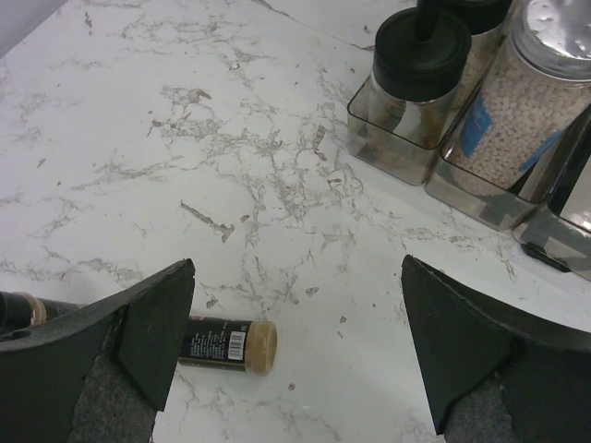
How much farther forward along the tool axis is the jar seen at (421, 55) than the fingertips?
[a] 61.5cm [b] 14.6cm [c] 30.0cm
b
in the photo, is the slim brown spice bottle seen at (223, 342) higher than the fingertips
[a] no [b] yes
a
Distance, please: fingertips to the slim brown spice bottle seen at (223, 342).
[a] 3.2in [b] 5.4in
b
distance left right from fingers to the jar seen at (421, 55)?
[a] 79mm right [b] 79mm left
a
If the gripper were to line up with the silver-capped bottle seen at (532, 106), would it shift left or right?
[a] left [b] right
b
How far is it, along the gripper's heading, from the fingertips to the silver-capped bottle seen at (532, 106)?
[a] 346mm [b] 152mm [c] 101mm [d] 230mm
c
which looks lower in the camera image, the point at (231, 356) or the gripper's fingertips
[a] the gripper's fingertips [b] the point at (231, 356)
b
